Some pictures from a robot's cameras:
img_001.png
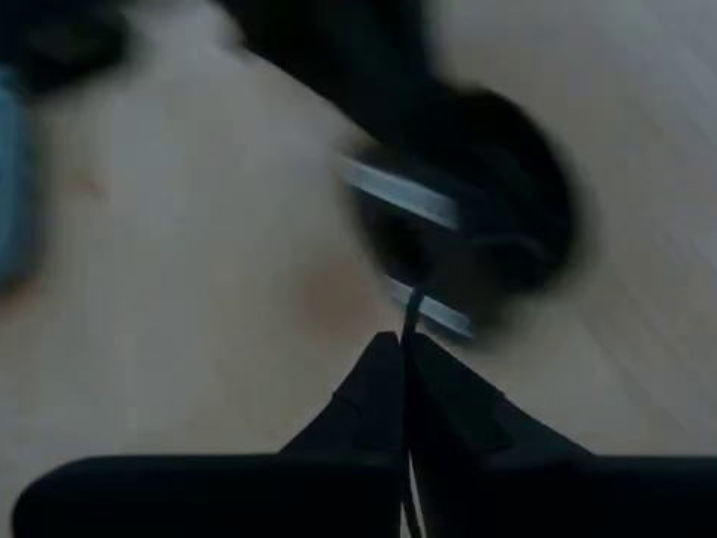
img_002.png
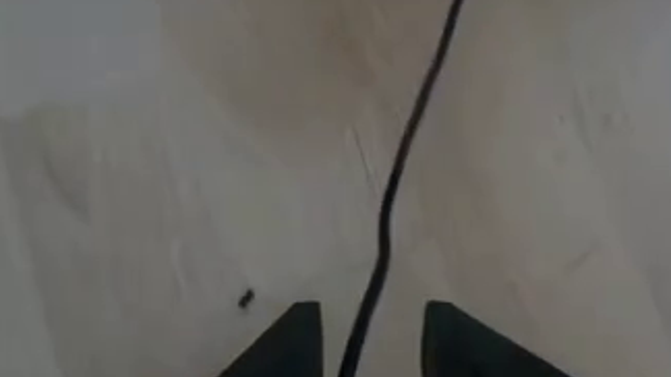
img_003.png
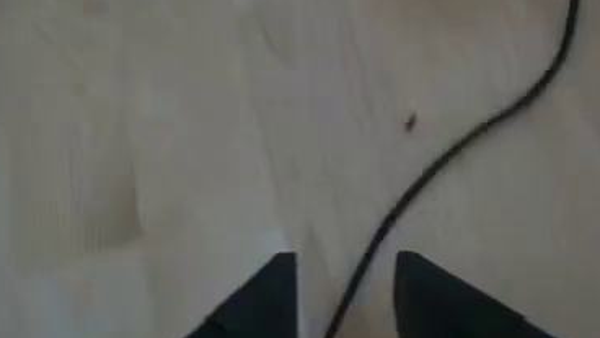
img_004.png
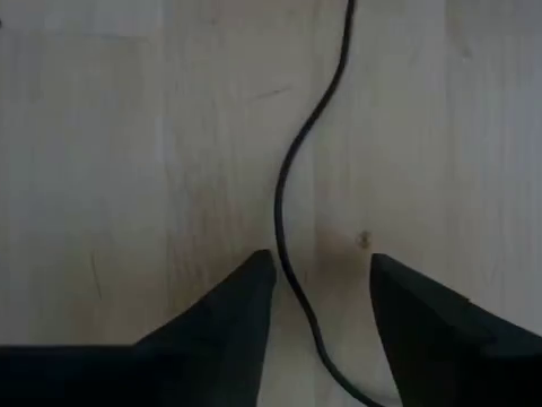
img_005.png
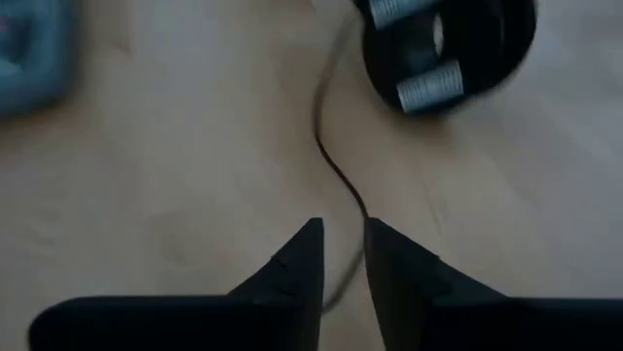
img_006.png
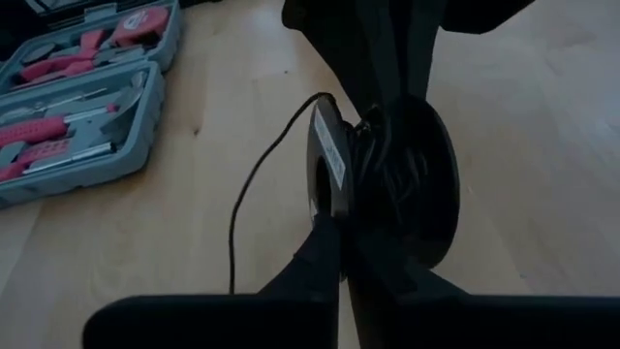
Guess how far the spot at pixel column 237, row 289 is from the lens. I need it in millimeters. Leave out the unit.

172

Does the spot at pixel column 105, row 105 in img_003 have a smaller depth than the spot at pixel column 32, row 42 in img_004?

No

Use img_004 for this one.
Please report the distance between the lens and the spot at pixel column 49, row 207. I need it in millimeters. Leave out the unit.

99

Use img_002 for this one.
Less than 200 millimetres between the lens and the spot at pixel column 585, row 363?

Yes

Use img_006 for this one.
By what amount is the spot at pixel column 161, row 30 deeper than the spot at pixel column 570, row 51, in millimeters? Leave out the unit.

97

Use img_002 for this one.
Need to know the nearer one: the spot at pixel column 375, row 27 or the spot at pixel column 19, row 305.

spot at pixel column 19, row 305

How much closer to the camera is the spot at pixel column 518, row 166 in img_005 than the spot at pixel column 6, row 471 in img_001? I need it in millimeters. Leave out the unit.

25

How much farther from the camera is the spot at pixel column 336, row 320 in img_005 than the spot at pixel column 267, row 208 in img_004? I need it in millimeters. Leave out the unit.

28

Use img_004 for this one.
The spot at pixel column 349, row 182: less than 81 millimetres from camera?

No

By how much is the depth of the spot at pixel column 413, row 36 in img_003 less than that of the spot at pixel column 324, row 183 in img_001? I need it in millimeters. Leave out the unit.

41

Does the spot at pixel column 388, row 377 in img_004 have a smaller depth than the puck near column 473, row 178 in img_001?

Yes

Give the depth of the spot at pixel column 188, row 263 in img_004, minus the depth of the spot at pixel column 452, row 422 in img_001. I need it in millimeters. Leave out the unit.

35

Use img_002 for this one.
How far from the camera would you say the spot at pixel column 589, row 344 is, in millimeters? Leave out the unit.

151

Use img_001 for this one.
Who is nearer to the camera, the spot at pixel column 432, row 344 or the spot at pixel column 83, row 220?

spot at pixel column 432, row 344

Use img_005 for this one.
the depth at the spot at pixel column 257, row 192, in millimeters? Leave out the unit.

165

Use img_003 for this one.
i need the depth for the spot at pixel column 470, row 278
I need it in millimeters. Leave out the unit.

135

